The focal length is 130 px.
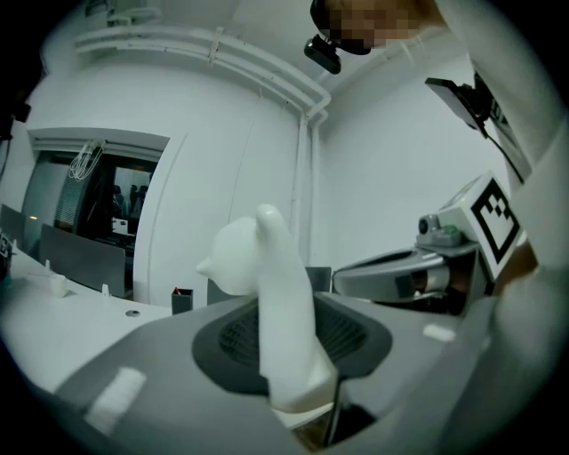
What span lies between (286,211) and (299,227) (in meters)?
0.20

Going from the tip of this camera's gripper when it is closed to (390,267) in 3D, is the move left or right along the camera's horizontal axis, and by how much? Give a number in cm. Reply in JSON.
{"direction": "right", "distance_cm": 7.3}

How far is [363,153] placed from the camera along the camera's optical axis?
43.11 inches

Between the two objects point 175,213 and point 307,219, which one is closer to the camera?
point 175,213

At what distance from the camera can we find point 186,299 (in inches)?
16.80

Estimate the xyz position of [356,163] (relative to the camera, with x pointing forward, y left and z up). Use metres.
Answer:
(1.143, -0.675, 0.631)

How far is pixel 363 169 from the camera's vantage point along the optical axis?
107.7cm

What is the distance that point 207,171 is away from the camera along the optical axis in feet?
2.63

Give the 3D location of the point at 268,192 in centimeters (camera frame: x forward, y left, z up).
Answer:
(105.6, 15.0, 28.7)

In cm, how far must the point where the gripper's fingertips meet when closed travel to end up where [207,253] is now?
83.6

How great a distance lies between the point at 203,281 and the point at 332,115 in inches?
93.38

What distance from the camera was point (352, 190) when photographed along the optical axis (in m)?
1.13

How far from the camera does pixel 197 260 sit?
2.389 feet

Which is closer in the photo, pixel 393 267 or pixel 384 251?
pixel 393 267

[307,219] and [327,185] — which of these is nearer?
[307,219]

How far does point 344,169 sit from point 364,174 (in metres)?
0.24

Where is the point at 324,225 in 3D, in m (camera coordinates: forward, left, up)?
(1.242, -0.364, 0.023)

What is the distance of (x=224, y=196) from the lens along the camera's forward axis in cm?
86.1

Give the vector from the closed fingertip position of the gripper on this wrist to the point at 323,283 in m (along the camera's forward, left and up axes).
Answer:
(0.773, -0.249, -0.343)

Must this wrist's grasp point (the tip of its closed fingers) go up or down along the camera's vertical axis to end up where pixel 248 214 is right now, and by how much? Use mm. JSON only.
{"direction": "up", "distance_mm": 149}

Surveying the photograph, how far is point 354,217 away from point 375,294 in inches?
44.16

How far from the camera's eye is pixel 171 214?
66.0 centimetres

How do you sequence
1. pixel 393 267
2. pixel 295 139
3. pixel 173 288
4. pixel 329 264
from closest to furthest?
pixel 393 267 → pixel 173 288 → pixel 329 264 → pixel 295 139

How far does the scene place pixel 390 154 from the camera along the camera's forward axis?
0.88 m

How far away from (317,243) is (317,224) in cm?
17.6

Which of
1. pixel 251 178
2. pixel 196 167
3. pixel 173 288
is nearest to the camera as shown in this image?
pixel 173 288

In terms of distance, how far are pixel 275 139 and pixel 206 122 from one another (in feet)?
2.06
